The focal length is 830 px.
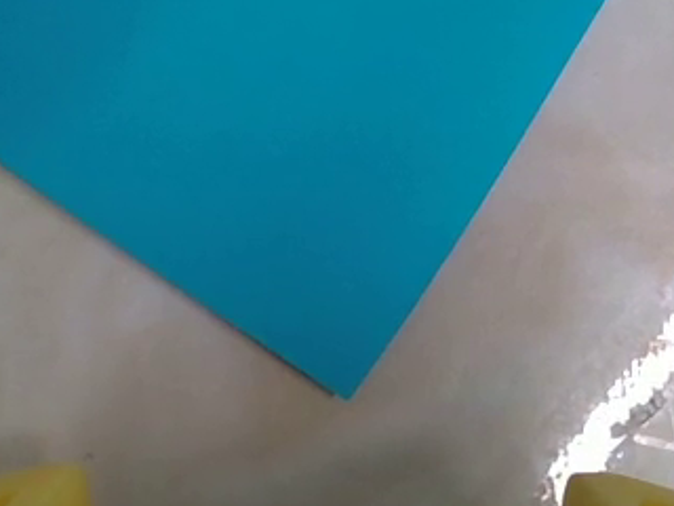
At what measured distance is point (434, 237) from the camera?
0.109 meters

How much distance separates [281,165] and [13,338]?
0.039 m

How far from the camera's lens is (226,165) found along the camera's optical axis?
0.105m

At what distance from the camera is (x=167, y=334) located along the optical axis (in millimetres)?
103

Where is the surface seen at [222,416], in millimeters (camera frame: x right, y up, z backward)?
(-14, -20, -104)

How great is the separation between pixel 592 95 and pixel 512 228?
0.022 meters

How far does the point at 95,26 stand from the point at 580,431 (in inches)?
3.22

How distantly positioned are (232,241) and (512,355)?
0.129 ft

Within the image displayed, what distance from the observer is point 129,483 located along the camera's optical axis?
10.2 cm

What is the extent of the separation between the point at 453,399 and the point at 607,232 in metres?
0.031

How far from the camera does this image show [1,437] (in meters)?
0.099

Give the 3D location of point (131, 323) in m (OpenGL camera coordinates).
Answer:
(-0.025, -0.009, -0.102)

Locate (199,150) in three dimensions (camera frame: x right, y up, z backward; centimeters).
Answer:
(-1.7, 1.3, -10.4)

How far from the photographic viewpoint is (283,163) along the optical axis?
10.6 cm

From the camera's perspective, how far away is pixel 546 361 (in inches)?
4.36

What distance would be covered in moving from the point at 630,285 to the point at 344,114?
0.148 ft

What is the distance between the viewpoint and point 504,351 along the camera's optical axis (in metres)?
0.110

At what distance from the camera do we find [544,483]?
0.110m
